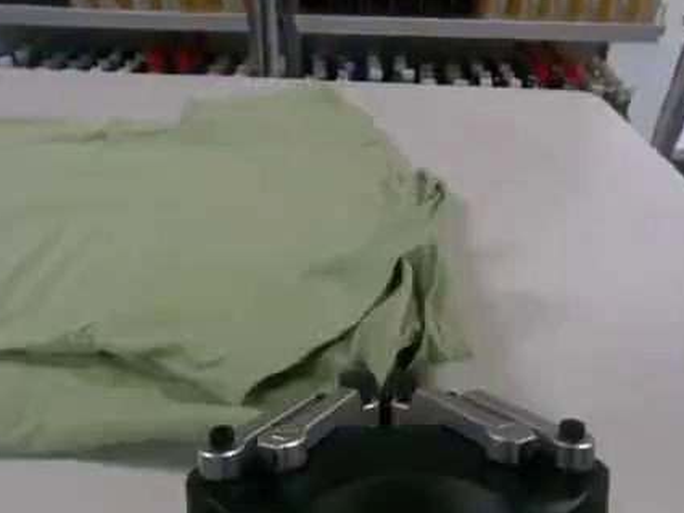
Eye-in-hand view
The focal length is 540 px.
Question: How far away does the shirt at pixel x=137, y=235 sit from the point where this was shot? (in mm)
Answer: Maybe 360 millimetres.

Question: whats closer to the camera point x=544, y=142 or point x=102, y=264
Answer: Point x=102, y=264.

